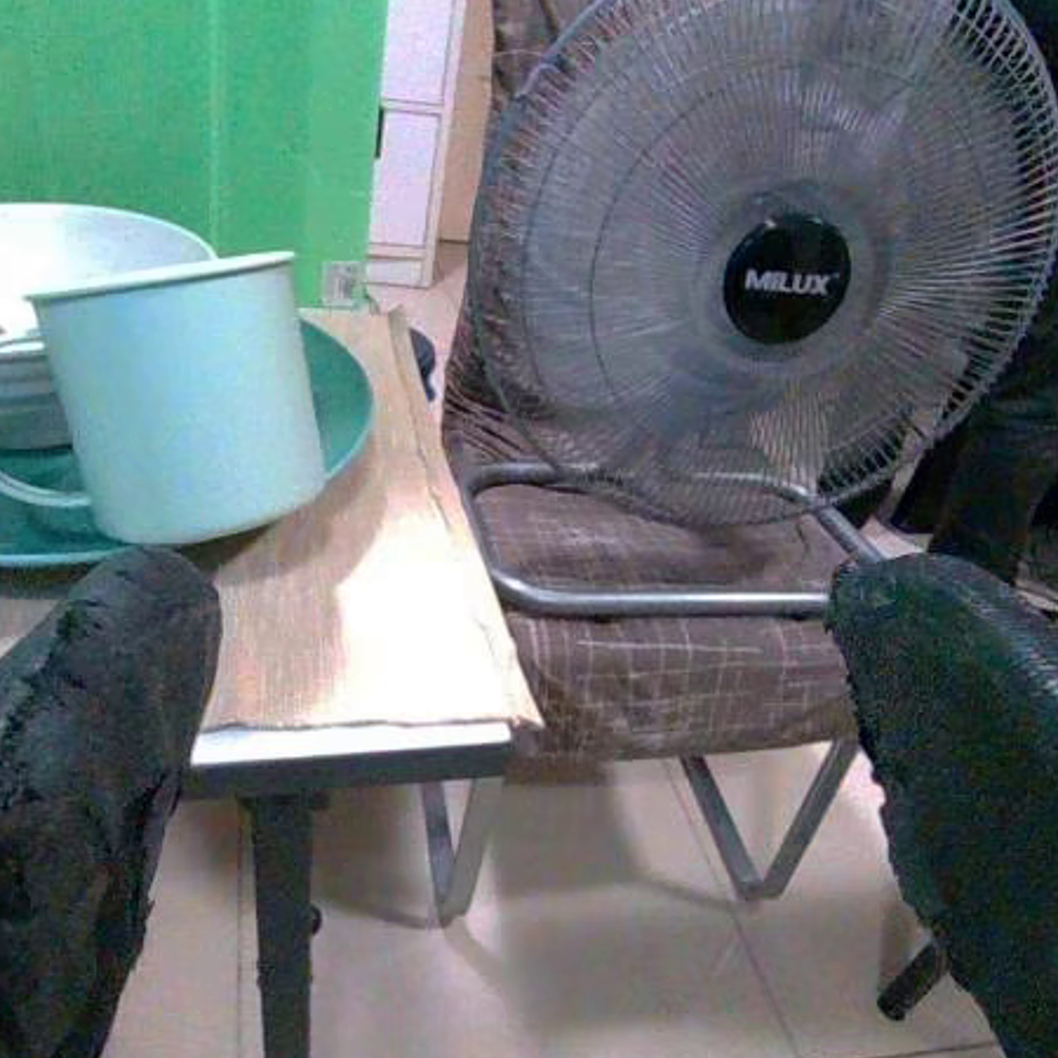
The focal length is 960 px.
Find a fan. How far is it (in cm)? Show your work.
Location: (769, 212)
Opposite edges: (473, 244), (1056, 244)
Size in pixels = 1056 - 473 = 583 px
True size ≈ 41.5 cm
Depth = focal length * true size / size in pixels = 960 * 41.5 / 583 = 68.3 cm
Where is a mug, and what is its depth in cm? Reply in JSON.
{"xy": [177, 360], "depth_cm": 26.8}
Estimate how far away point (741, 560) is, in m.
0.847
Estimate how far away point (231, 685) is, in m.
0.293
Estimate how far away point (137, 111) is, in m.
0.469
